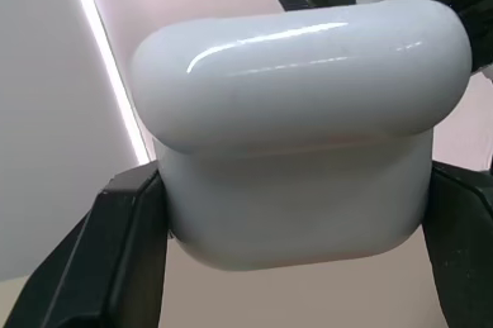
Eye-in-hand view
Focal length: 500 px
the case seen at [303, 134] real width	4.5 cm.
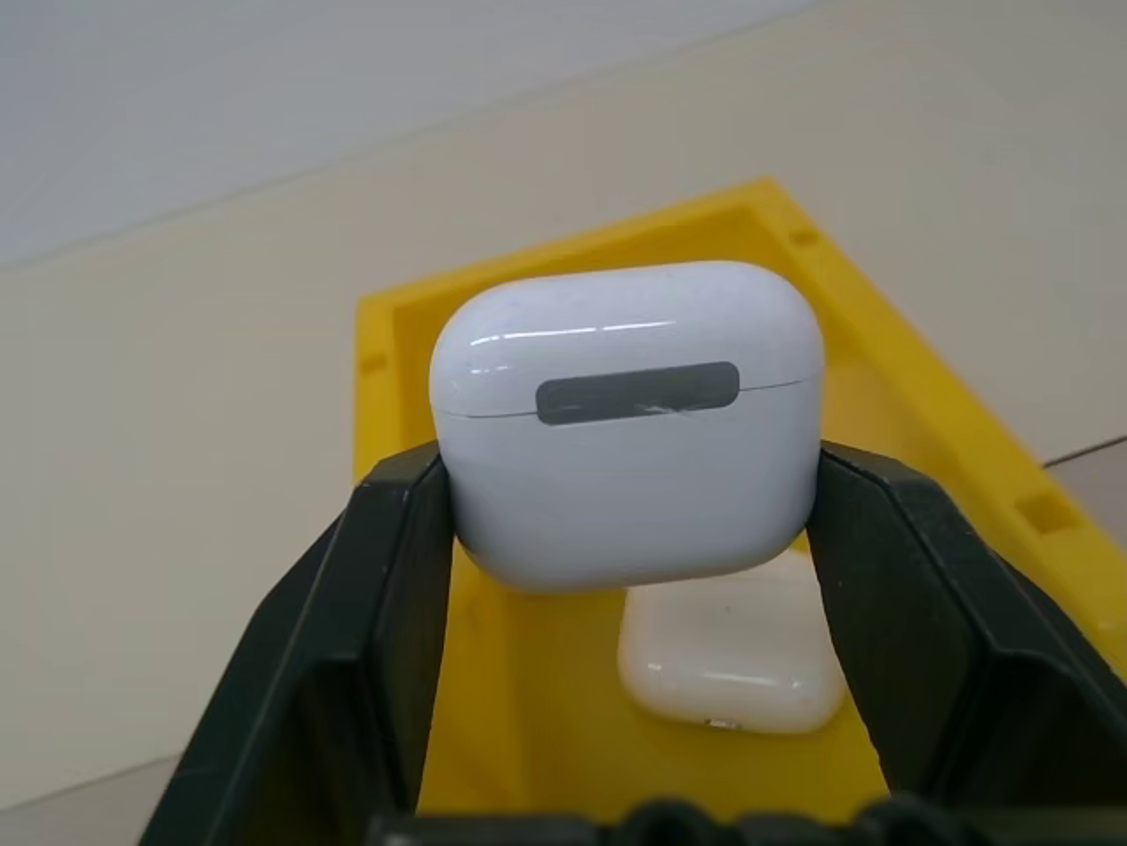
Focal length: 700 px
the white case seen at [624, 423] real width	4.7 cm.
